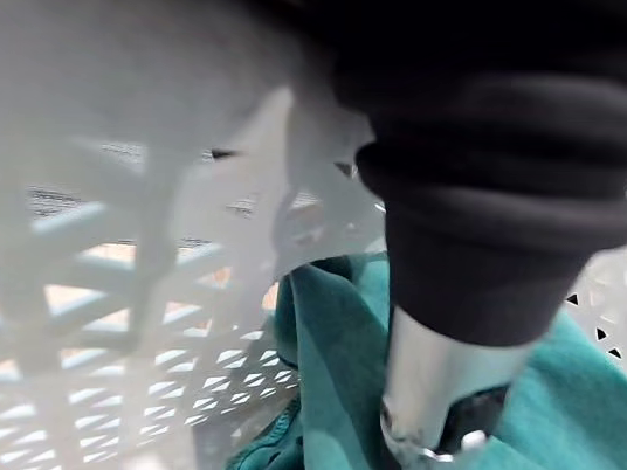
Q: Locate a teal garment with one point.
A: x=606, y=427
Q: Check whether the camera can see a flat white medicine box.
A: no
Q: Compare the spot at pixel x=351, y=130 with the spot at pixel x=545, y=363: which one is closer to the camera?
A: the spot at pixel x=351, y=130
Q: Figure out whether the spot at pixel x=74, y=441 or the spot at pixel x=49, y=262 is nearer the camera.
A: the spot at pixel x=49, y=262
